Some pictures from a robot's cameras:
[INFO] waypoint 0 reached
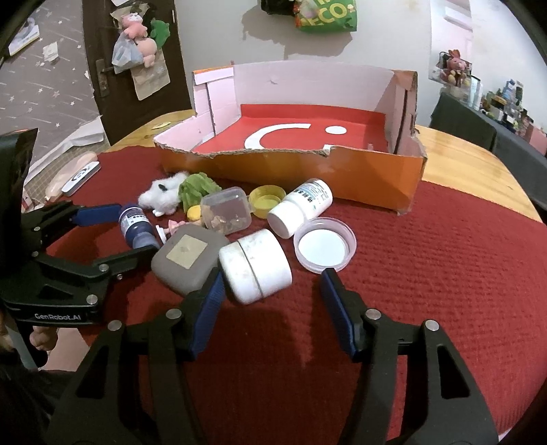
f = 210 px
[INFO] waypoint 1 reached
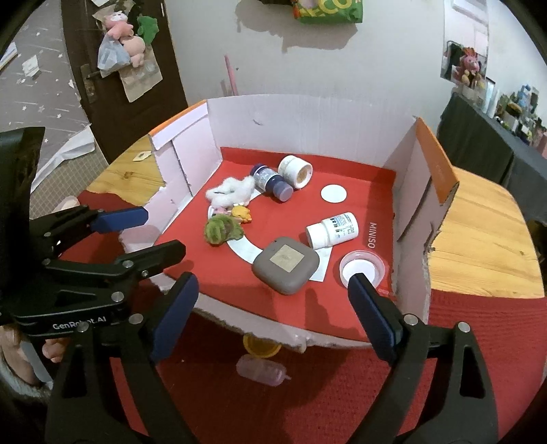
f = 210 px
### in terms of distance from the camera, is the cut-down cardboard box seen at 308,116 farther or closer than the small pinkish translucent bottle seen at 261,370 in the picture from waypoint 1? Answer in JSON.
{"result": "farther"}

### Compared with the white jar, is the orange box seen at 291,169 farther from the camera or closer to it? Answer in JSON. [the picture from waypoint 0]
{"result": "farther"}

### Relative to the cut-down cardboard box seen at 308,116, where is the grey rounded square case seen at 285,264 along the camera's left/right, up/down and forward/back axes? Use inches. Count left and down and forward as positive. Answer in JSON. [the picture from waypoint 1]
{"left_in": 1.2, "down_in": 6.2, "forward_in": -2.2}

